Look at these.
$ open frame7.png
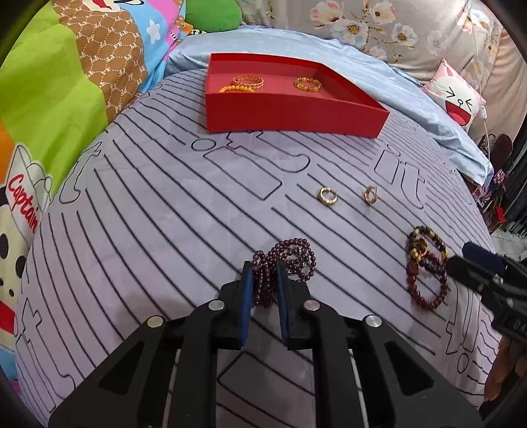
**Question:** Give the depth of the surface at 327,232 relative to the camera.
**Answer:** It's 6.1 in away.

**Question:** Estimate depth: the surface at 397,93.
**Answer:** It's roughly 16.2 in from the lens.

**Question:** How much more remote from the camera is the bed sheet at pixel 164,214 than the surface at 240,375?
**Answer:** Around 2.1 in, I think.

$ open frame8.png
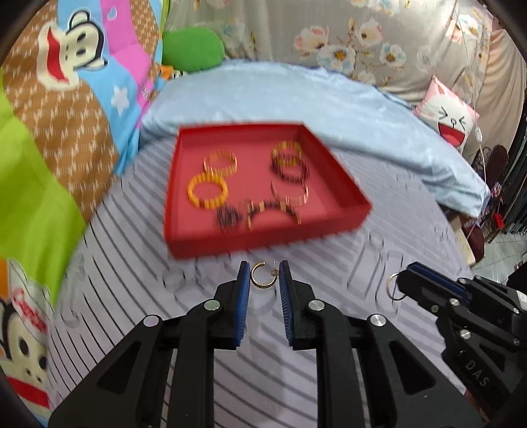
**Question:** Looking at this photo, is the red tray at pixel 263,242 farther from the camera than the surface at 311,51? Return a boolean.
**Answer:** false

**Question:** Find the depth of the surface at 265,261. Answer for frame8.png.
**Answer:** About 8.8 in.

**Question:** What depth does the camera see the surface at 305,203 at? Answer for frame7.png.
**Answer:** Roughly 6.6 in from the viewpoint.

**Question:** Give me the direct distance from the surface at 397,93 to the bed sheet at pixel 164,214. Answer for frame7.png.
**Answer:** It's about 25.1 in.

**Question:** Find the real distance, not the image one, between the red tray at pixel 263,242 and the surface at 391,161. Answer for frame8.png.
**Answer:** My estimate is 15.7 in.

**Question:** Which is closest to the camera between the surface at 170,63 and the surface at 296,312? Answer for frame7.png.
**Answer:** The surface at 296,312 is the nearer one.

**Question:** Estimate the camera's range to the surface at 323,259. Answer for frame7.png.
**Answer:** The depth is 5.6 in.

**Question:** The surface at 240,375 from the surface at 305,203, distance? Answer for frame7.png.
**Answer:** About 5.4 in apart.

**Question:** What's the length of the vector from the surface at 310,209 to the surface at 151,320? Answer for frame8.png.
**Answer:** Best guess: 9.8 in.

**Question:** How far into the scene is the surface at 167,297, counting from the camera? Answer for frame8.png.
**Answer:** Estimated at 7.1 in.

